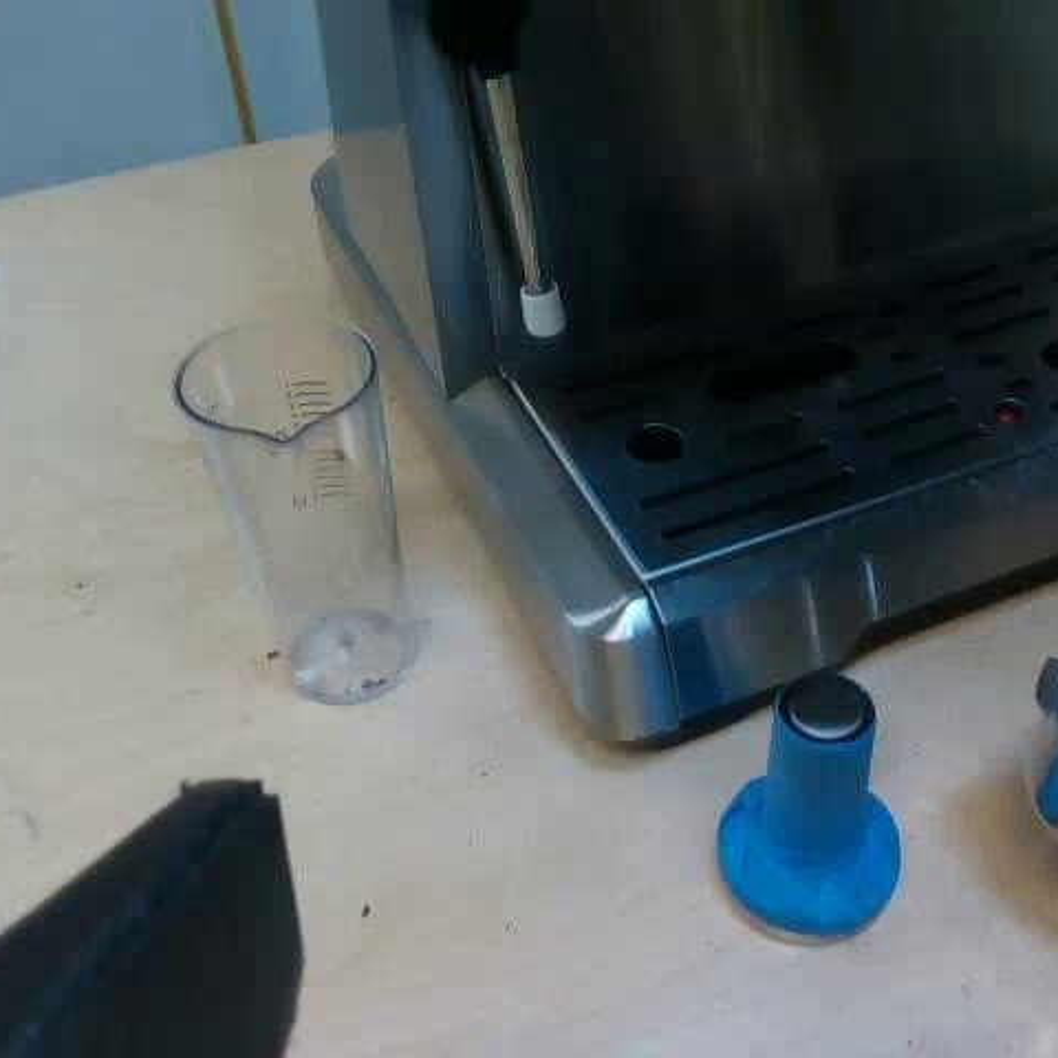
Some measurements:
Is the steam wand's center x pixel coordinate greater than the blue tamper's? no
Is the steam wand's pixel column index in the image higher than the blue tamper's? no
